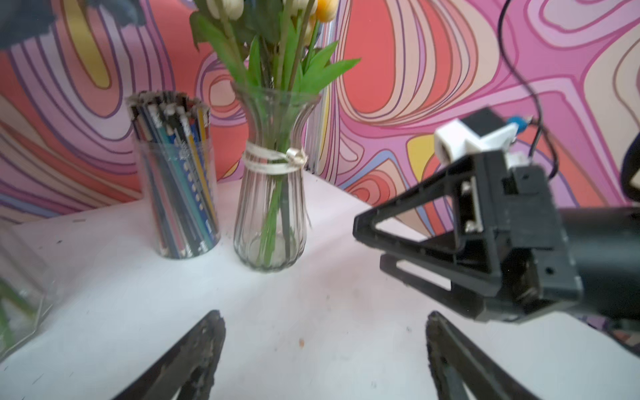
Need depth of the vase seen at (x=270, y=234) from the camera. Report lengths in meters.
0.285 m
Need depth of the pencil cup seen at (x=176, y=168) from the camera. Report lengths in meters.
0.256 m
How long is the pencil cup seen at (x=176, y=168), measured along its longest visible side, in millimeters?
147 mm
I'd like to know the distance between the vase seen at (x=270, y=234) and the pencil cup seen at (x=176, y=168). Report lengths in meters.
0.128 m
